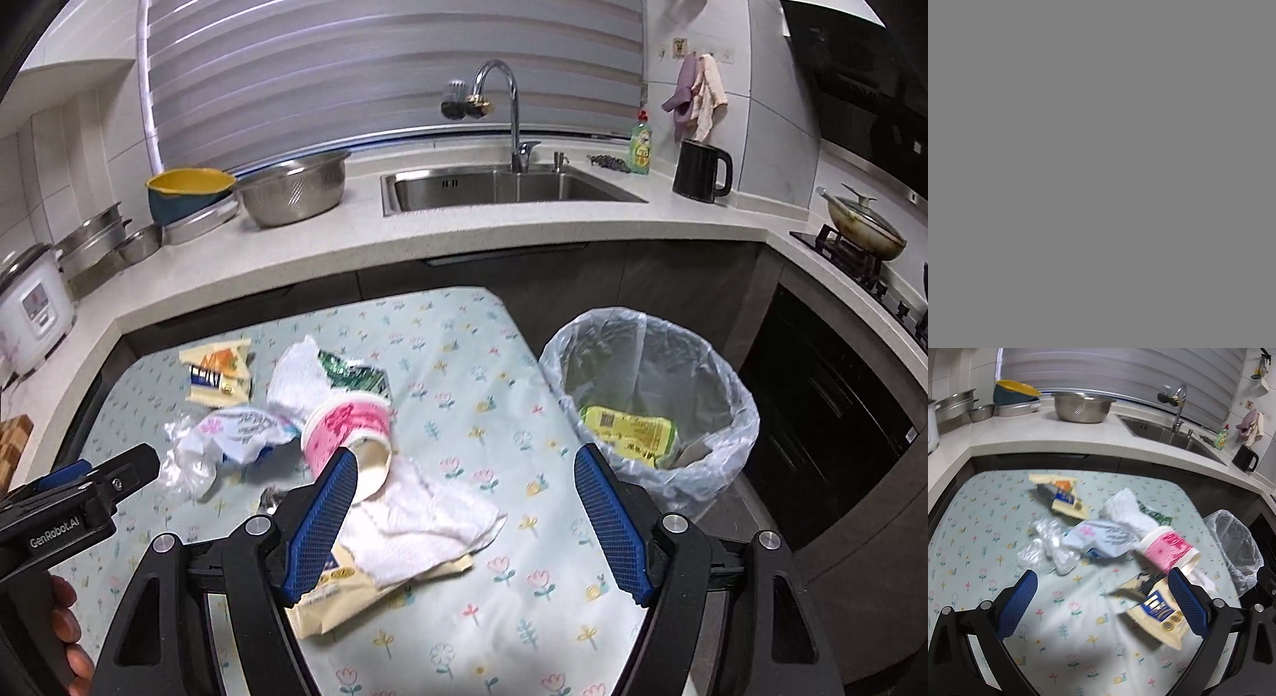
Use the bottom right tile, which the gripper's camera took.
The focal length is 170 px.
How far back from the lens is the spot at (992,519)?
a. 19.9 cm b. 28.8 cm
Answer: b
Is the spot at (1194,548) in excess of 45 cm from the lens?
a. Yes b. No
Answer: b
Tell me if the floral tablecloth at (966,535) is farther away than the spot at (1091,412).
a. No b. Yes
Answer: a
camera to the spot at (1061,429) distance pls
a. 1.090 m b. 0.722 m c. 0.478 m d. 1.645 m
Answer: c
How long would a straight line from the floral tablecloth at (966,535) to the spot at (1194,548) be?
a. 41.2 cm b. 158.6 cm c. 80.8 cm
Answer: a
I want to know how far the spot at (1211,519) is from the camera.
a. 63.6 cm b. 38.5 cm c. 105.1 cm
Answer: b
